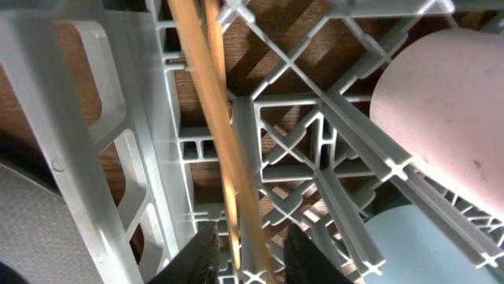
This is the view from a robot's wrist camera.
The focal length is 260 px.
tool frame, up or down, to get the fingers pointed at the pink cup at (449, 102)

up

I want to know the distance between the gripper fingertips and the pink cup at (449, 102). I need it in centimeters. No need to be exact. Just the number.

10

